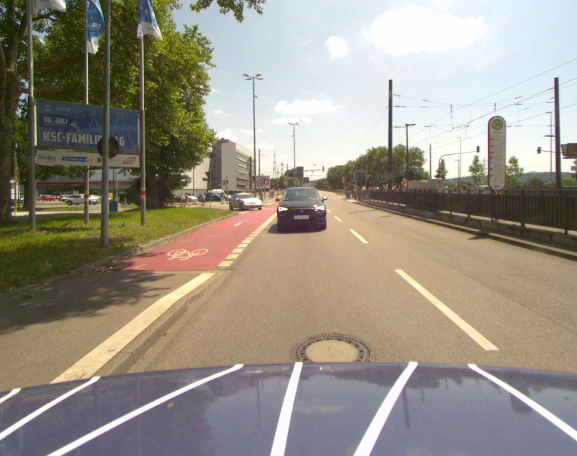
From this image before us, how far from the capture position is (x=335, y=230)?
527 inches

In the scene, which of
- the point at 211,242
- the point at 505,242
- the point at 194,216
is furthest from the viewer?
the point at 194,216

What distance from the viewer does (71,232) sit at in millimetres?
12248

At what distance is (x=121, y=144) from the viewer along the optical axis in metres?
11.9

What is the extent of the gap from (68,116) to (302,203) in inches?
336

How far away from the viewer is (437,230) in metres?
12.2

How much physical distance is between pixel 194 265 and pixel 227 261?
758mm

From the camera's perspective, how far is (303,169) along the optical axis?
72.6 meters

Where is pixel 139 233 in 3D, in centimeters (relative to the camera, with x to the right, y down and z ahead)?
(-494, 14, 1148)

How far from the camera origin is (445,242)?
9.81 m

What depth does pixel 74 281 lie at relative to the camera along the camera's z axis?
6.56 m

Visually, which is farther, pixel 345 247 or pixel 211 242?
pixel 211 242

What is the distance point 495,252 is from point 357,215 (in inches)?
456

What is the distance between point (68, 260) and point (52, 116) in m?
5.90

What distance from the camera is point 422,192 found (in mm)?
15928

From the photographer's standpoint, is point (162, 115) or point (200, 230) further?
point (162, 115)

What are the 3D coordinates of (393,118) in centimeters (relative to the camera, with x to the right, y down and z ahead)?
(730, -766, 2272)

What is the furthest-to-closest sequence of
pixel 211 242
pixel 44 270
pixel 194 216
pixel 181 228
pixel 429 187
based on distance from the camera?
pixel 194 216 → pixel 429 187 → pixel 181 228 → pixel 211 242 → pixel 44 270

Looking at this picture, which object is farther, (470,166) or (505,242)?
(470,166)

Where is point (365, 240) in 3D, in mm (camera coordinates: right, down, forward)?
(2456, 355, 10750)

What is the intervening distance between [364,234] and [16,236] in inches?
439

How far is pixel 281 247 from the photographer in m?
9.73

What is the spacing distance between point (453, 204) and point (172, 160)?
22.5 metres
